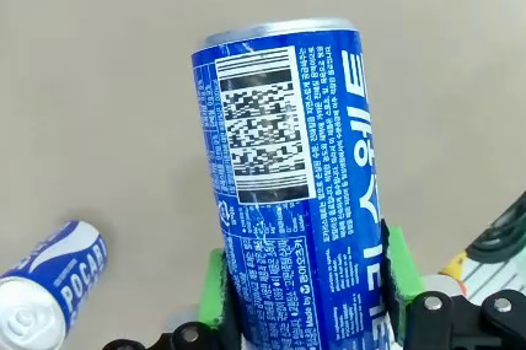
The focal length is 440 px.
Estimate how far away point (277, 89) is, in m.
0.113
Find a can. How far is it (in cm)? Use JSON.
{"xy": [280, 86], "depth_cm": 11.3}
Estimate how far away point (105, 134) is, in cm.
33.3
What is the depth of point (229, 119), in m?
0.118
